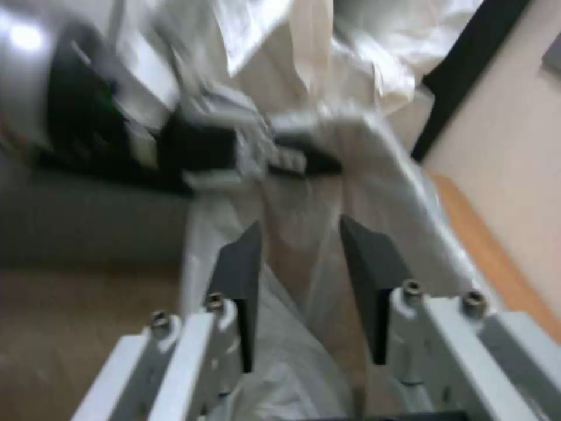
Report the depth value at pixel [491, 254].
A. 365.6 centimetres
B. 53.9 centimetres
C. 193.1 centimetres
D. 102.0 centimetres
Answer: B
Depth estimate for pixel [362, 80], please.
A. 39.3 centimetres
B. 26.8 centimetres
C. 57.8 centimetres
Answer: C
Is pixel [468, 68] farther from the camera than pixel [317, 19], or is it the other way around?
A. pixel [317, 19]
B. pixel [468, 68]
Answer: B
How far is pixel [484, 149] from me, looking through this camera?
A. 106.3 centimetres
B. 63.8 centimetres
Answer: B
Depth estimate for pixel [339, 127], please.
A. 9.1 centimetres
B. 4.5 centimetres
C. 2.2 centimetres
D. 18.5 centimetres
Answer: D
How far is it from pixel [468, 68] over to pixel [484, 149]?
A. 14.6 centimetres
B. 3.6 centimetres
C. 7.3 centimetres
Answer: A
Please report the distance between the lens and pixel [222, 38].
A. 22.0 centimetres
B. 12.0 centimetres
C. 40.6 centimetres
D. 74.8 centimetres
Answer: C
